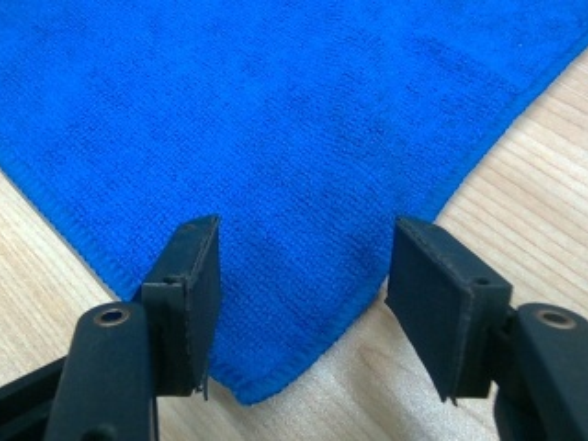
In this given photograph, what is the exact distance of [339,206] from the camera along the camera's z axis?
130 millimetres

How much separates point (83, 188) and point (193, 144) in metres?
0.039

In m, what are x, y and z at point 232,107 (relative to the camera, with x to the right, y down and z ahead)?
(-0.023, -0.041, 0.144)

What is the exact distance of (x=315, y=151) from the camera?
13.8 centimetres

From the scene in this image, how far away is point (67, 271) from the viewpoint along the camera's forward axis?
0.115 m

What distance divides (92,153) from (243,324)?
8.0cm

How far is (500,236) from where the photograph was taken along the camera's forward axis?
5.14 inches

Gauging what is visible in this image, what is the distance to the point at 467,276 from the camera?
0.071 m

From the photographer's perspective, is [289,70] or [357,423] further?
[289,70]

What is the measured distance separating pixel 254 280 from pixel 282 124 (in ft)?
0.194

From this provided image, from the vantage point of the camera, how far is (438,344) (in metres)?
0.077

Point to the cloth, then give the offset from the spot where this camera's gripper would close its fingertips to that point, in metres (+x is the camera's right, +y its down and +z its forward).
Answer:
(250, 111), offset (-0.018, -0.046, 0.031)

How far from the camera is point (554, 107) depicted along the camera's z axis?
15.6 cm

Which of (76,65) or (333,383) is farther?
(76,65)

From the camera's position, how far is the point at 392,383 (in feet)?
0.362

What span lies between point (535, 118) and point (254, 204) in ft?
0.363

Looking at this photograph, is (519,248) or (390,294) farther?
(519,248)

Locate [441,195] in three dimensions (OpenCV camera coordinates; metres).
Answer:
(0.049, -0.008, 0.135)
